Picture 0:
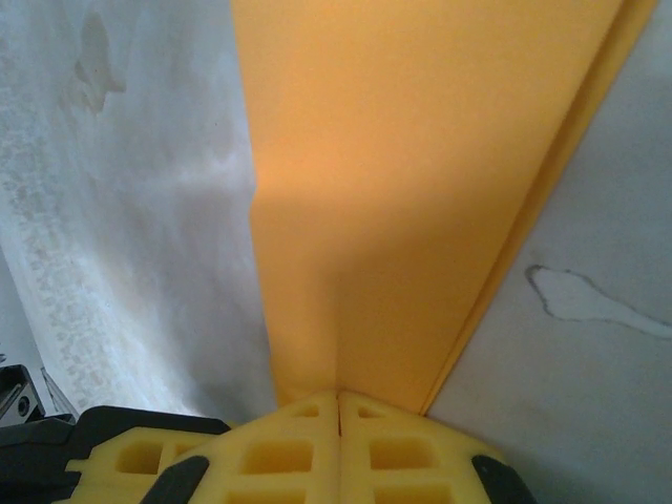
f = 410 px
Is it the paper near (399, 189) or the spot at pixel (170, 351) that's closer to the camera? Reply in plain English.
The closer one is the paper near (399, 189).
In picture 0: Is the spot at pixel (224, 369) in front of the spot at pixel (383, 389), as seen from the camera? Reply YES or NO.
NO
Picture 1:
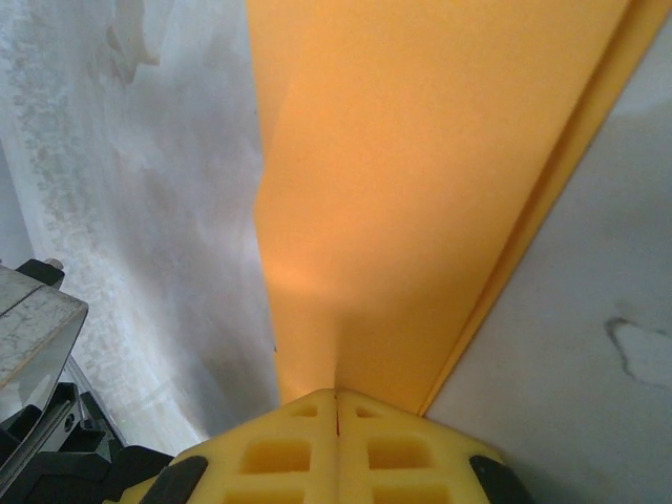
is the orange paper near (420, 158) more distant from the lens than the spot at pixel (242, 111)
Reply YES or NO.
NO
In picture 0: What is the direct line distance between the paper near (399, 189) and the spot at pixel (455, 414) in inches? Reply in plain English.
Estimated: 1.6 inches.
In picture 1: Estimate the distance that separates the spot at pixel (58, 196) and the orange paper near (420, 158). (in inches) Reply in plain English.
roughly 13.0 inches
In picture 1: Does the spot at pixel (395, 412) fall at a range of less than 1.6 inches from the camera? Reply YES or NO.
NO
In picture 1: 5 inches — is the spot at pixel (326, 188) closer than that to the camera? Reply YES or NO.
YES
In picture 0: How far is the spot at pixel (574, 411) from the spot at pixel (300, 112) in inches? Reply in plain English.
Just about 2.6 inches.
